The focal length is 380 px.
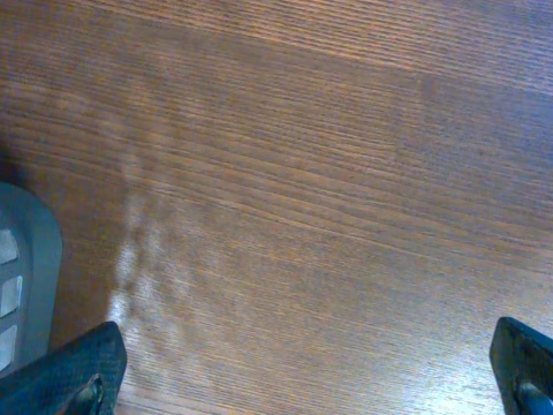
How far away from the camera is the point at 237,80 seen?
0.755 ft

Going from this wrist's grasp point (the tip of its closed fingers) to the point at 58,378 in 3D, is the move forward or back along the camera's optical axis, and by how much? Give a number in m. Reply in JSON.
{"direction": "back", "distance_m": 0.020}

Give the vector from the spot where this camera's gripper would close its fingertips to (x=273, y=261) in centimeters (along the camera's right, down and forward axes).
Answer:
(-0.9, 0.1, 14.9)

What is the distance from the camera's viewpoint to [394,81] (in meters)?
0.212

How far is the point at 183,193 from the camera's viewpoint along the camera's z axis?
24.9cm

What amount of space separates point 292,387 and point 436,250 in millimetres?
135

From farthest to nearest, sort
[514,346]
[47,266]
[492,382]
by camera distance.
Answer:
[47,266]
[492,382]
[514,346]

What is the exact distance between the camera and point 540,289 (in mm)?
213

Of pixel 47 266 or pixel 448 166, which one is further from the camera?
pixel 47 266

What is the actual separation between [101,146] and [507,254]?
265mm

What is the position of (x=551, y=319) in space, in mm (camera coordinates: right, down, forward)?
(170, 70, 215)

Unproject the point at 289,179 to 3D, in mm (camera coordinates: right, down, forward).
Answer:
(9, -18, 234)

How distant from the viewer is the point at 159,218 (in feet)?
0.837

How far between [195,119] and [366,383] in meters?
0.206

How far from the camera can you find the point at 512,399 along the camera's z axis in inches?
3.21

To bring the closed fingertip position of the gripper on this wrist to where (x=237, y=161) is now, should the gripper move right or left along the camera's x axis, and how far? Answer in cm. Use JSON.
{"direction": "left", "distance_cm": 3.1}

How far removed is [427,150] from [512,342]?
15.1 cm

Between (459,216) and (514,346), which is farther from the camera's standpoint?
(459,216)

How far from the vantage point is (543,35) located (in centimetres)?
19.2

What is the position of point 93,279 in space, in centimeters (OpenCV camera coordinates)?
(-12.6, 5.0, 27.2)

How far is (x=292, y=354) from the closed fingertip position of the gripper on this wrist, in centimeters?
17.1

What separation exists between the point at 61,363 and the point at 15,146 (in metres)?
0.243

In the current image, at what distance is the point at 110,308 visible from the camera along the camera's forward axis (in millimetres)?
274

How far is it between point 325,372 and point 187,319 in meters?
0.101

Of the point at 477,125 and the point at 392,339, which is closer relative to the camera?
the point at 477,125

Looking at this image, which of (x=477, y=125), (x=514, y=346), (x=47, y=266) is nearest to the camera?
(x=514, y=346)

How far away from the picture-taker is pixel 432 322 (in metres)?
0.230
